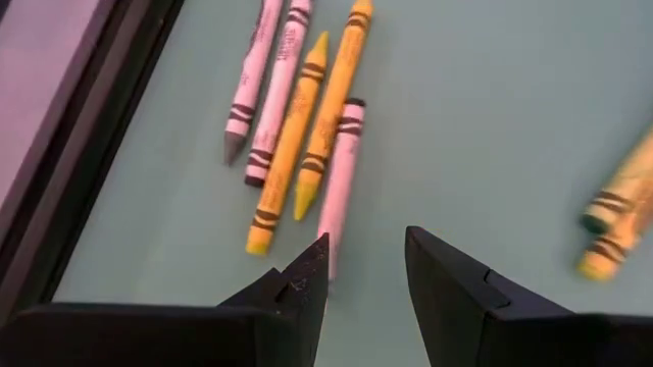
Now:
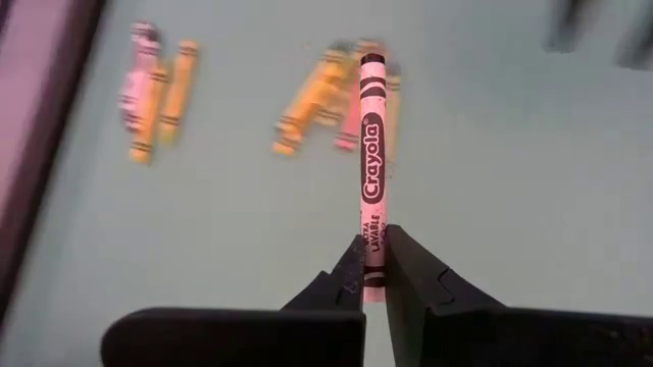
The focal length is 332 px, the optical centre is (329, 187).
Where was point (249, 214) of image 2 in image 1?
out of view
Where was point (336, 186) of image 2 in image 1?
out of view
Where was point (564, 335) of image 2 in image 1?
on the gripper
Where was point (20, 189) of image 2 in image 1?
[0, 286]
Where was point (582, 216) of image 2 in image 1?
out of view
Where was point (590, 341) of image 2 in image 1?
on the gripper
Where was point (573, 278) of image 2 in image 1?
out of view
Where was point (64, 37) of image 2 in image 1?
out of view
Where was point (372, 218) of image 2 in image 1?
moved
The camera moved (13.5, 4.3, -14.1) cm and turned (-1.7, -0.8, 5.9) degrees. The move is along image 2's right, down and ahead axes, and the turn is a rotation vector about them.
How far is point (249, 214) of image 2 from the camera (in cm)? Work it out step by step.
Same point in image 1: out of view, so can't triangulate
Estimated depth ~ 25.9 cm
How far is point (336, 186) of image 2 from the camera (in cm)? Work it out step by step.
Same point in image 1: out of view, so can't triangulate
Estimated depth ~ 25.7 cm
